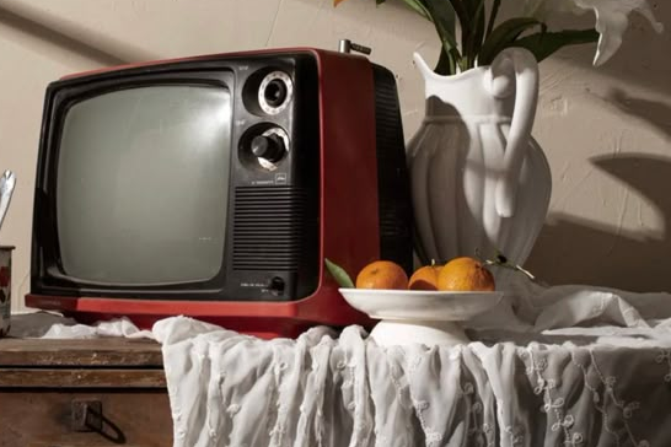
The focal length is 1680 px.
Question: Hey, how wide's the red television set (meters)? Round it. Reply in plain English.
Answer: Best guess: 0.4 m.

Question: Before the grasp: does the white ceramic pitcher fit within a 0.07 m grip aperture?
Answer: No.

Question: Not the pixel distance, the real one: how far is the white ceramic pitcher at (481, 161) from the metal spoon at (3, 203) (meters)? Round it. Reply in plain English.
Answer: Roughly 0.5 m.

